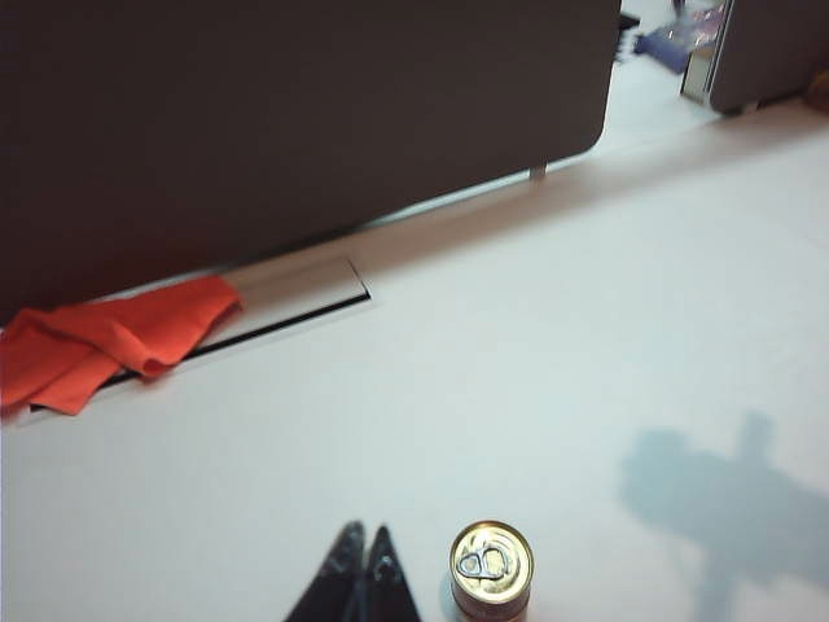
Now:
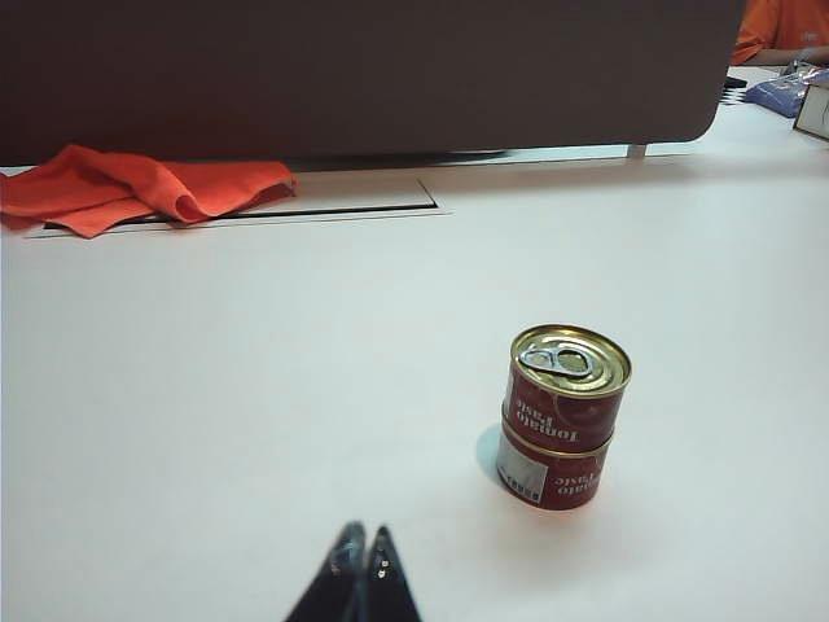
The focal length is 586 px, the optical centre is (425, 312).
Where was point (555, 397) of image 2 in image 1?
[484, 604]
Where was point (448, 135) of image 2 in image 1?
[366, 209]
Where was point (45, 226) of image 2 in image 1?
[32, 408]
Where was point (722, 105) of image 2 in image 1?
[615, 68]
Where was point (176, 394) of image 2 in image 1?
[205, 591]
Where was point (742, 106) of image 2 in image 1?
[635, 63]
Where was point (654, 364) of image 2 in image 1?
[563, 467]
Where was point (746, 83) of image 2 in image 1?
[639, 23]
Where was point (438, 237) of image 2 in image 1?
[377, 341]
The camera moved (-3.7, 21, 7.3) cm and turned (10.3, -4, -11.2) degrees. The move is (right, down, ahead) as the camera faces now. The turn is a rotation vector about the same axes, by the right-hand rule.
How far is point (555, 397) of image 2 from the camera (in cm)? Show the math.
In image 1: (484, 604)
Lens distortion: small
With the camera's turn undone = (484, 604) rotated by (-10.3, 4, 11.2) degrees = (458, 763)
Shift in y = 763 − 397 = 366 px
Pixels from centre = 763 − 312 = 451 px
Depth = (focal length × move down − pixels from centre × move ahead) / shift = (586 × 21 − 451 × 7.3) / 366 = (12306 − 3292.3) / 366 = 9013.7 / 366 = 24.6 cm
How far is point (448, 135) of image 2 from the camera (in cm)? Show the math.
In image 1: (366, 209)
Lens distortion: small
With the camera's turn undone = (366, 209) rotated by (-10.3, 4, 11.2) degrees = (418, 310)
Shift in y = 310 − 135 = 175 px
Pixels from centre = 310 − 312 = -2 px
Depth = (focal length × move down − pixels from centre × move ahead) / shift = (586 × 21 − (-2) × 7.3) / 175 = (12306 − (-14.6)) / 175 = 12320.6 / 175 = 70.4 cm
